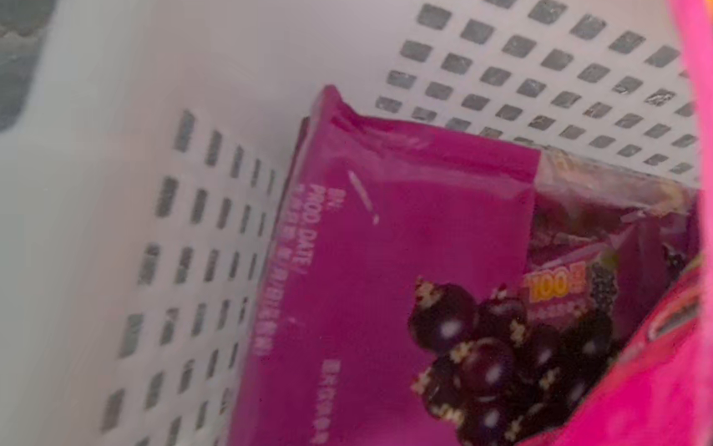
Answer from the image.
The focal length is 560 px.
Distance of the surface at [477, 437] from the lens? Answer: about 0.133 m
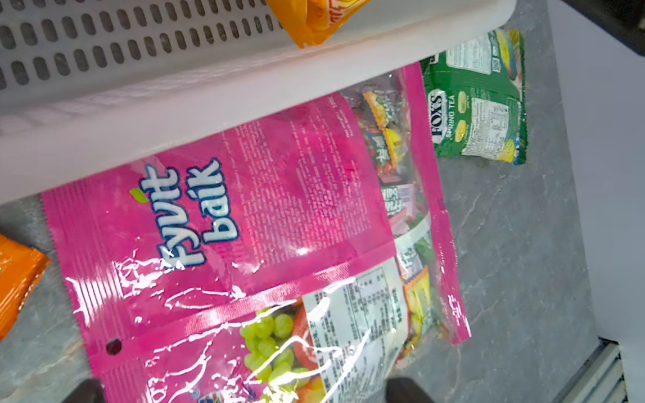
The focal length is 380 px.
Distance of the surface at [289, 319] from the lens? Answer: about 0.214 m
